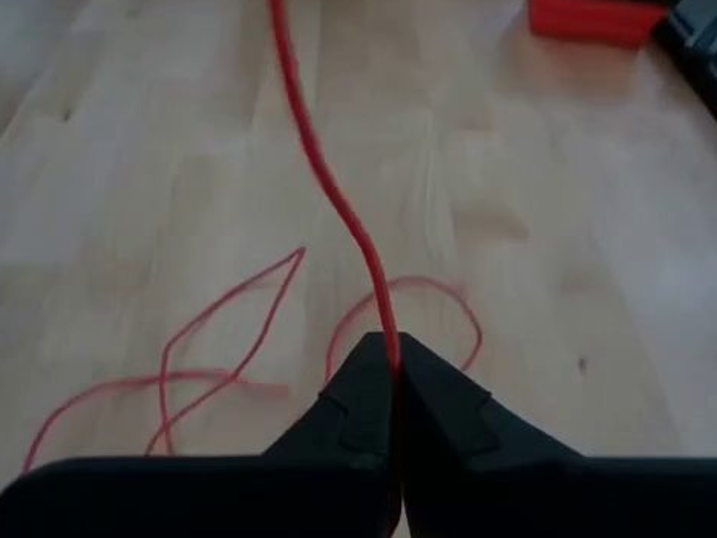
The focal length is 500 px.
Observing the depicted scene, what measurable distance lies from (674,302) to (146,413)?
0.277 metres

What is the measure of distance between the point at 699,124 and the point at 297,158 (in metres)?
0.295

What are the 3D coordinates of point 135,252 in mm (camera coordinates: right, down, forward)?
(-126, -9, 274)

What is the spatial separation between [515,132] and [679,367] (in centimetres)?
18.5

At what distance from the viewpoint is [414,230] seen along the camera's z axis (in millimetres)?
294

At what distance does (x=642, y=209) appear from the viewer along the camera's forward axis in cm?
31.4

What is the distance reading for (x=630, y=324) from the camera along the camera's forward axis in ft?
0.864

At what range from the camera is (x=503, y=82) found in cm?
39.1

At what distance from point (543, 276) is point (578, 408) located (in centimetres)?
7.6

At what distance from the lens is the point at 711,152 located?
35.1cm

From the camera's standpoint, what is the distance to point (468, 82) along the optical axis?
0.387 meters

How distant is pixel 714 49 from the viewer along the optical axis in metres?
0.388

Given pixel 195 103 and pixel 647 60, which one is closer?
pixel 195 103

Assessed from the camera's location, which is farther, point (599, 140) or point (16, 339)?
point (599, 140)

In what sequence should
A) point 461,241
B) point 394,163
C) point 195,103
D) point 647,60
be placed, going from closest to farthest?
point 461,241 < point 394,163 < point 195,103 < point 647,60

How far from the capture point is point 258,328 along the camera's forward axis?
0.819 feet

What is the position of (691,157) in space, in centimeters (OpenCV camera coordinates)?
(22.9, -7.7, 34.7)

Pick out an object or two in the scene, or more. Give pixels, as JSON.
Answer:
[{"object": "cord", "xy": [324, 173]}]
